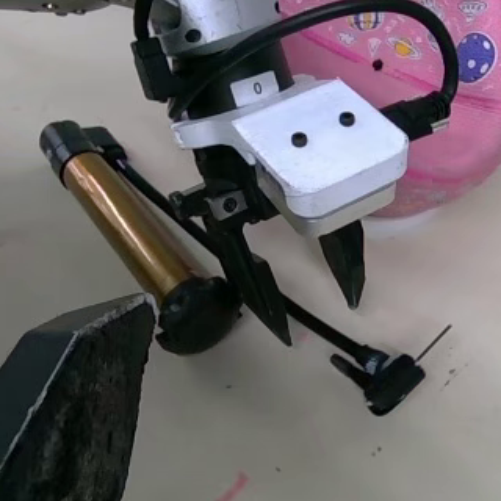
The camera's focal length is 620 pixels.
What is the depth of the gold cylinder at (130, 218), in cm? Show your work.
True size: about 2.8 cm
Opposite edges: (106, 238), (147, 206)
Size in pixels = sqrt((147 - 106)^2 + (238 - 206)^2) = 52 px
Distance = focal length * true size / size in pixels = 620 * 2.8 / 52 = 33.4 cm
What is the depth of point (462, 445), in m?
0.292
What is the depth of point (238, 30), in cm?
23.0
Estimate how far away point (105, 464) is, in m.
0.079
